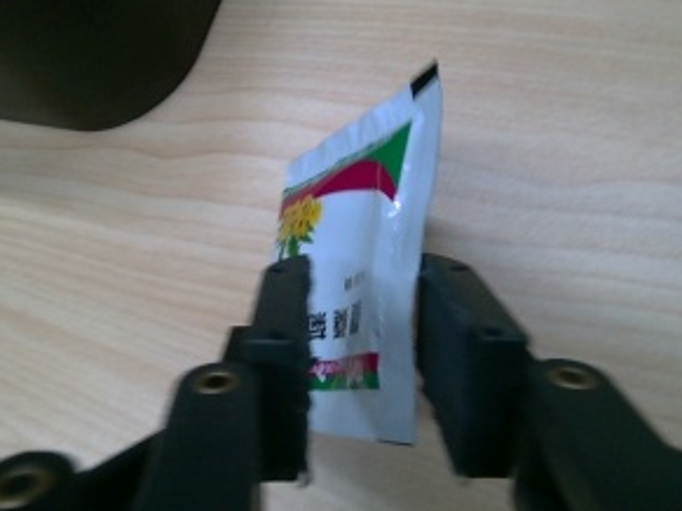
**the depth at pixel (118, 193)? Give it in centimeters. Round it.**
18 cm

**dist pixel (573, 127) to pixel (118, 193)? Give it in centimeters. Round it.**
15 cm

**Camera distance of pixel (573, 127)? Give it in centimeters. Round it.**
16 cm

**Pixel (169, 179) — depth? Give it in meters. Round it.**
0.18 m

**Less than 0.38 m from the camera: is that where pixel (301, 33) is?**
yes

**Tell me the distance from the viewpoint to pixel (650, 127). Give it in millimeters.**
151 mm

